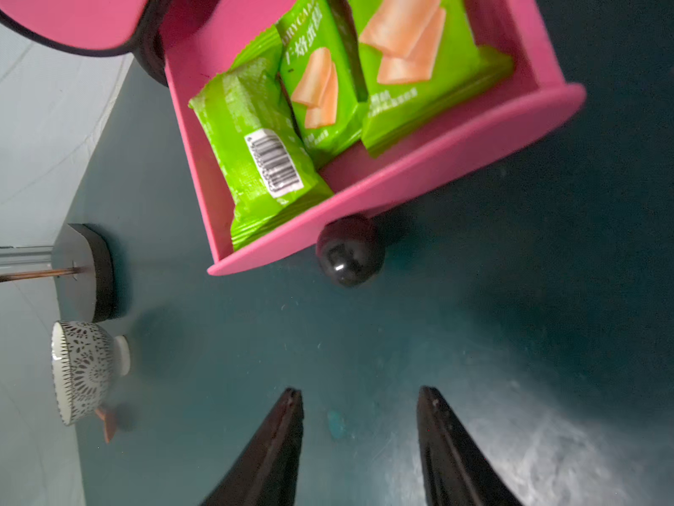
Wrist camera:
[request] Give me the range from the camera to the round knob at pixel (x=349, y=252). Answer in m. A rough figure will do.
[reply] Around 0.12 m
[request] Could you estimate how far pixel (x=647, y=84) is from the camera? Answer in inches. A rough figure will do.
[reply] Around 3 in
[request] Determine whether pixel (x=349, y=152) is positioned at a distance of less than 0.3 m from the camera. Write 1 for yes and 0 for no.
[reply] 1
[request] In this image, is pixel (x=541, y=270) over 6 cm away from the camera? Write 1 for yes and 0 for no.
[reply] 1
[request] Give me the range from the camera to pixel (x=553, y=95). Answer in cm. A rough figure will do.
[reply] Around 7 cm
